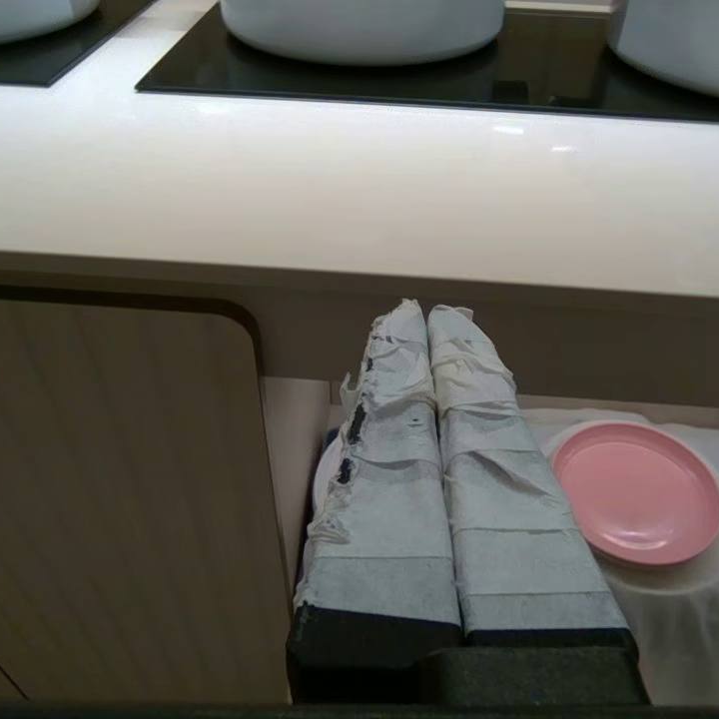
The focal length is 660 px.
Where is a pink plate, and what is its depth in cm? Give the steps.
Location: (638, 482)
Edge pixels: (613, 423), (672, 563)
Span in the image = sqrt((672 - 613)**2 + (563 - 423)**2) = 152 px
Actual span ~ 19.4 cm
Distance from the camera = focal length * actual span / span in the image = 660 * 19.4 / 152 = 84.2 cm
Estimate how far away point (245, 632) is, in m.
0.761
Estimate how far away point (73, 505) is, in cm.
60.5
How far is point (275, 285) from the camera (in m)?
0.424
